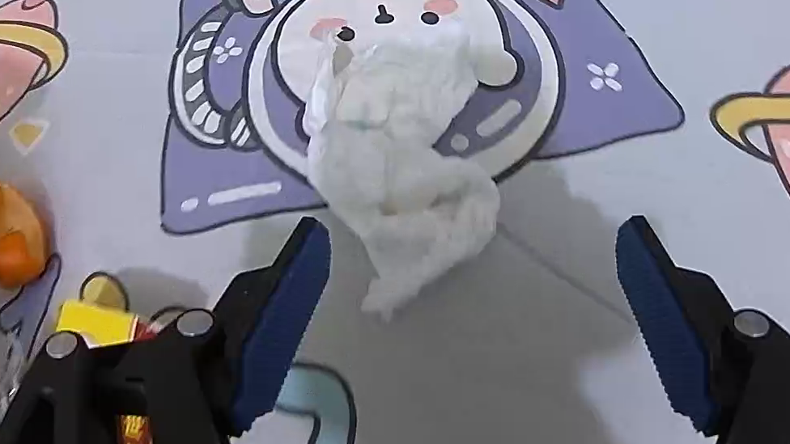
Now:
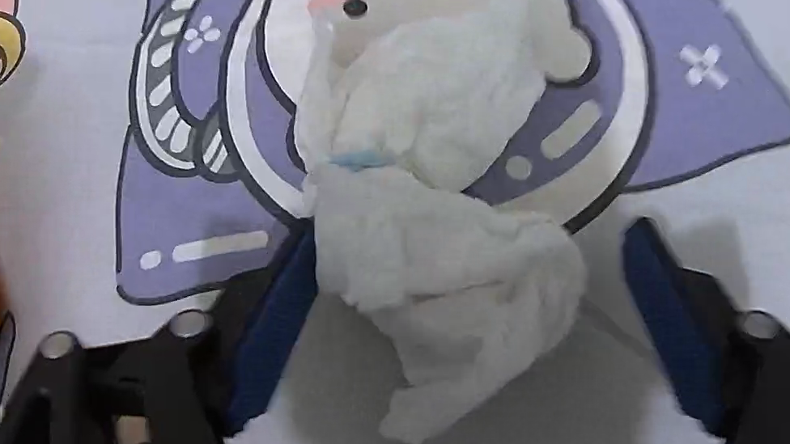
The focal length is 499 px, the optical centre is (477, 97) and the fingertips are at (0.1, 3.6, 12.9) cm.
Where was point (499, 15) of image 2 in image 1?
[450, 41]
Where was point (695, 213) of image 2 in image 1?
[591, 175]
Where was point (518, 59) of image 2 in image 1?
[462, 70]
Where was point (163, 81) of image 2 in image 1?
[196, 83]
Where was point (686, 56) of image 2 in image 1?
[591, 69]
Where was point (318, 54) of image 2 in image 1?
[321, 63]
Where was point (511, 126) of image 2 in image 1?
[454, 110]
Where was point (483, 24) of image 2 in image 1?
[439, 47]
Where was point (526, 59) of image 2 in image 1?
[468, 70]
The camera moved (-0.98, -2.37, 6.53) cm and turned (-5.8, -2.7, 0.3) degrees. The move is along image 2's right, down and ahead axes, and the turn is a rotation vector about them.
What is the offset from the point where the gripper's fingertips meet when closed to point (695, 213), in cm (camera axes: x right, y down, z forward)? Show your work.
In image 1: (591, 175)
Lens distortion: too large to triangulate
Depth ≈ 14.0 cm
Right of the camera ≈ 6.7 cm
Down from the camera ≈ 3.6 cm
From the fingertips = (right, down, depth) - fingertips = (6.7, 3.6, 14.0) - (0.1, 3.6, 12.9) = (6.6, 0.0, 1.1) cm
Is that point where the fingertips would close? no
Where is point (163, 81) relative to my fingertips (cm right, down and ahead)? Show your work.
In image 1: (196, 83)
Lens distortion: too large to triangulate
Depth ≈ 17.0 cm
Right of the camera ≈ -12.5 cm
Down from the camera ≈ -0.6 cm
From the fingertips = (right, down, depth) - fingertips = (-12.5, -0.6, 17.0) - (0.1, 3.6, 12.9) = (-12.6, -4.2, 4.1) cm
Is that point where the fingertips would close? no
